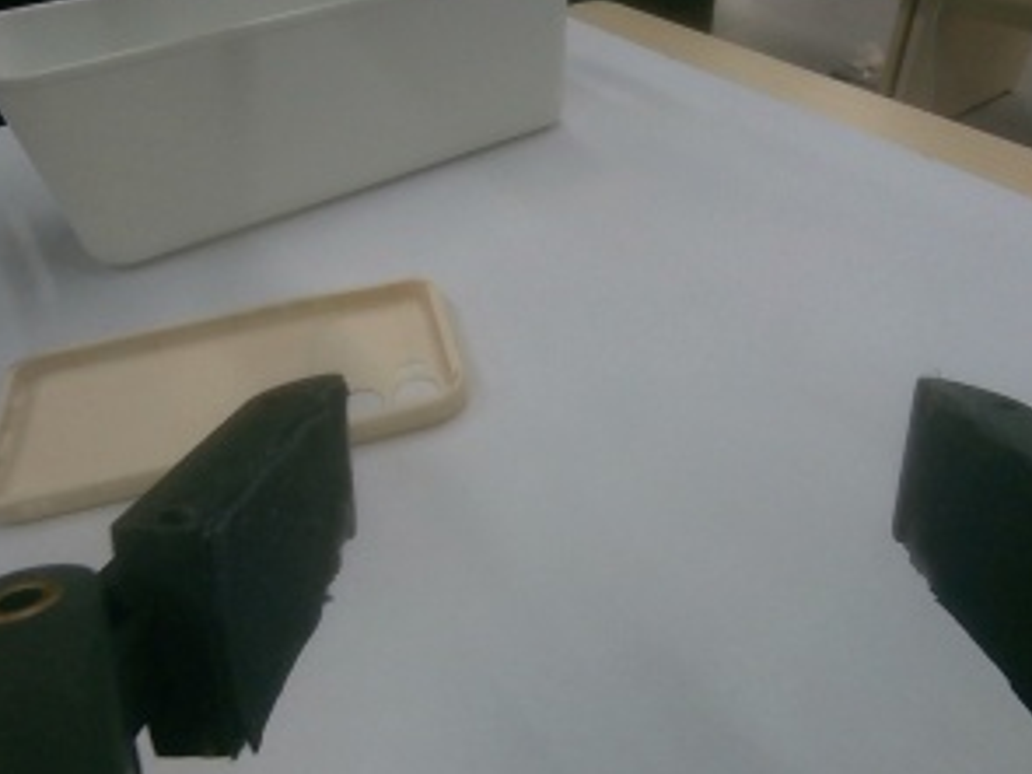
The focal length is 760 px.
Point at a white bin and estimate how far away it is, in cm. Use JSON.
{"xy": [229, 96], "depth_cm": 33.1}
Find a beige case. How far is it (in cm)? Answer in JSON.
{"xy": [113, 404], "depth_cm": 28.7}
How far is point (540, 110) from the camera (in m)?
0.431
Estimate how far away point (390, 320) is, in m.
0.318
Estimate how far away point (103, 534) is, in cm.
24.3
